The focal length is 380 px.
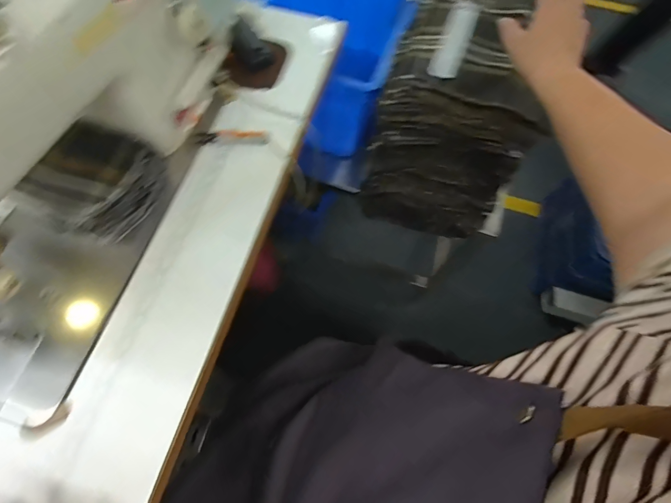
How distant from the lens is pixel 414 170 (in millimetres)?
658

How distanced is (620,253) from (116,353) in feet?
1.731

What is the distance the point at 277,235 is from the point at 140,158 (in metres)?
0.755

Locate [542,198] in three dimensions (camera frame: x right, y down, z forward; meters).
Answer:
(0.673, -0.176, 1.300)

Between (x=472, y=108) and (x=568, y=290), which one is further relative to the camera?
(x=568, y=290)

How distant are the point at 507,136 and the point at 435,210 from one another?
7.89 inches

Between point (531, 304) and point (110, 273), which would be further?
point (531, 304)

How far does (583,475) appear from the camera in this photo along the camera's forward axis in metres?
0.196

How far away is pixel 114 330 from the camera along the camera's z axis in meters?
0.398

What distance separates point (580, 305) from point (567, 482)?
103.8 centimetres

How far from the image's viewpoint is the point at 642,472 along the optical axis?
0.183m

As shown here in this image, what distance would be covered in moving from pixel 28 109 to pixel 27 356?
257mm

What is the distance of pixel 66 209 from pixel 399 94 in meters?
0.473

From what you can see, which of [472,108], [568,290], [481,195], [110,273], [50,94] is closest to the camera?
[50,94]

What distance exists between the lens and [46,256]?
417 millimetres

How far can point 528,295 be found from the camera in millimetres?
1197

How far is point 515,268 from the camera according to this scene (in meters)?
1.222

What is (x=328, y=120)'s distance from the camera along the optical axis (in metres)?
0.755

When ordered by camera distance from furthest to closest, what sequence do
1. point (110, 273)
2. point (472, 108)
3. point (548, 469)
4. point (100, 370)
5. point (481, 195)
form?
point (481, 195) → point (472, 108) → point (110, 273) → point (100, 370) → point (548, 469)

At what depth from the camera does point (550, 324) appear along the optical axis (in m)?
1.168

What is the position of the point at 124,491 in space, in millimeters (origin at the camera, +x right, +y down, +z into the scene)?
(-207, 235, 351)

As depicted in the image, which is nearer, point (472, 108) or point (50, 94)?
point (50, 94)

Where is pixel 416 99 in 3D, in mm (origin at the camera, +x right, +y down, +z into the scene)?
(116, -224, 567)
